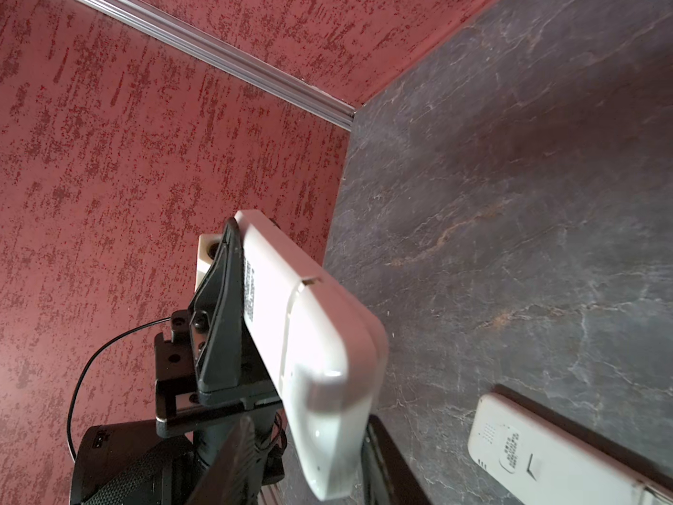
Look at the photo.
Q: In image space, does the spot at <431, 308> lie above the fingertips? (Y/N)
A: Y
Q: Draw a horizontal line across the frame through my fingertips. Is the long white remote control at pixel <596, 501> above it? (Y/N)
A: N
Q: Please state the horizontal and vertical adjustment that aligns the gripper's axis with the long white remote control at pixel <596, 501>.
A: 17.3 cm to the right / 11.9 cm down
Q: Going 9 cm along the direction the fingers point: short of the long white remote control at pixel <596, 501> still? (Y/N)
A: N
